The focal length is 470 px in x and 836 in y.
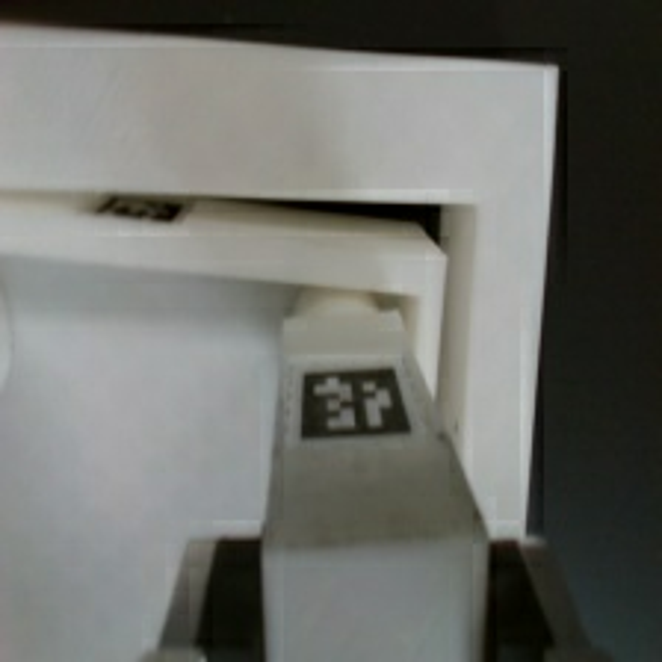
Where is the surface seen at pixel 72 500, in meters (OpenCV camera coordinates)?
(-0.086, 0.032, 0.152)

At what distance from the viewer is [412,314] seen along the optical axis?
0.128 m

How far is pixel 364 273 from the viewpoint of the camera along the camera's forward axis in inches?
4.87

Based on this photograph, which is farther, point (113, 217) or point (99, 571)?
point (99, 571)

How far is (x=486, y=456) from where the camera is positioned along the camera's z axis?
0.133m

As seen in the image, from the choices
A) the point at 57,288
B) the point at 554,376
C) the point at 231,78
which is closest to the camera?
the point at 231,78

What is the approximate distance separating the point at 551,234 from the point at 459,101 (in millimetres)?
56

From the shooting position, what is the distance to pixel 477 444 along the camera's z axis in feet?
0.435

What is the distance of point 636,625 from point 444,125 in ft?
0.473

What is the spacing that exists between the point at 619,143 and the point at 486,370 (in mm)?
69

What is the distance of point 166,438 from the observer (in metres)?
0.152

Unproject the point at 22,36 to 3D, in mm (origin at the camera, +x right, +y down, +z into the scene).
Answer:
(-71, -37, 106)

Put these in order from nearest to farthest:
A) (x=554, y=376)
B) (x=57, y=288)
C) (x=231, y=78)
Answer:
(x=231, y=78)
(x=57, y=288)
(x=554, y=376)

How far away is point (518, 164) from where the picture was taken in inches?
4.77

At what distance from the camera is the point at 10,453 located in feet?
0.485

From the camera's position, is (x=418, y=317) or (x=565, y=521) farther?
(x=565, y=521)

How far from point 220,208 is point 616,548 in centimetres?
15.8

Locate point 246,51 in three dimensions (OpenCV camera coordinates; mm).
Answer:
(-21, -37, 111)

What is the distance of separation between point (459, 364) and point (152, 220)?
86 mm

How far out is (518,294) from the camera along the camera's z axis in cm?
12.6

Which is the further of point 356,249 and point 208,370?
point 208,370

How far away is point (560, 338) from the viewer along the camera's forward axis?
160 millimetres
